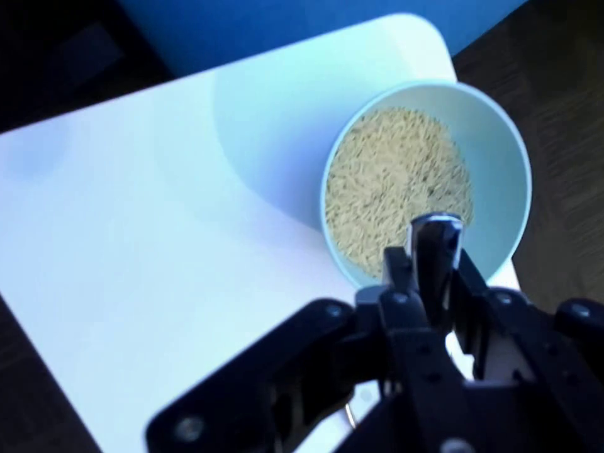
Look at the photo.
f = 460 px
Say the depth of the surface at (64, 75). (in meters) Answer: 0.903 m.
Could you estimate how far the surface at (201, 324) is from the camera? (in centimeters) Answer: 34.0 cm.
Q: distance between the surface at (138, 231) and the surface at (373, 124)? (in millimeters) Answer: 173 mm.
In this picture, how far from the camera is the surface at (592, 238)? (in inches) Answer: 47.6 in.
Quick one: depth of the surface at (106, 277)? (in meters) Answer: 0.319 m.
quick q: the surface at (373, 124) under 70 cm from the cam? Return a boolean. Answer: True
